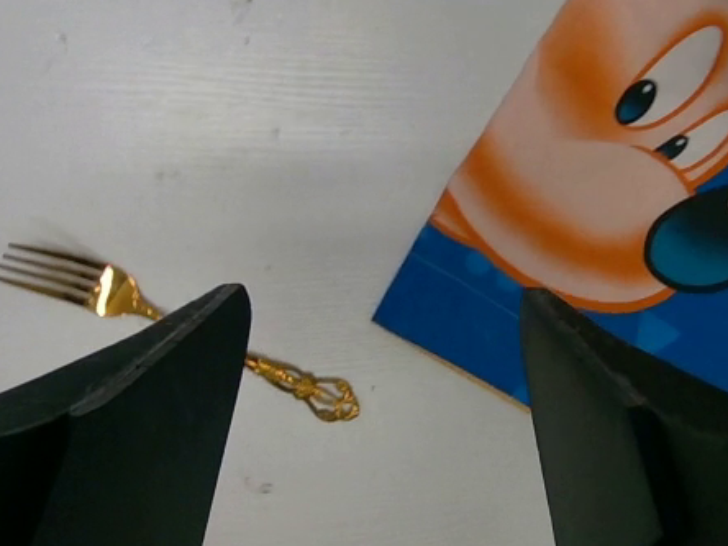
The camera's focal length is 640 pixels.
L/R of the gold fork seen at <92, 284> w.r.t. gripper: left
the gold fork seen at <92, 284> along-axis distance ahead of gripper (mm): 108
